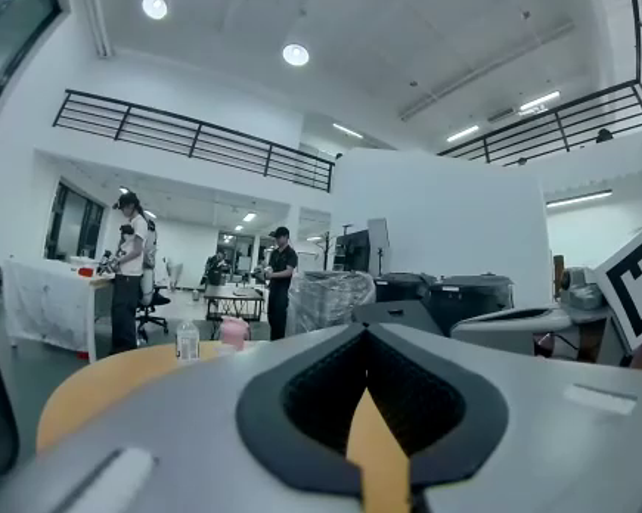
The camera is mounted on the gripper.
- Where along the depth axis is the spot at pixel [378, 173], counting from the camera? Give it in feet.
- 11.3 ft
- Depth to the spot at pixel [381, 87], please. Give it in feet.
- 15.7 ft
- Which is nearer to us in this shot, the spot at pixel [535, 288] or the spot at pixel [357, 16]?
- the spot at pixel [535, 288]
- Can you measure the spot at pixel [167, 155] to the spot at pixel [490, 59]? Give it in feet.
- 24.0 ft
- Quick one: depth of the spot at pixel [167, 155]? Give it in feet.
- 11.5 ft
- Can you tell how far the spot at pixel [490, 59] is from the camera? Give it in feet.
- 9.7 ft
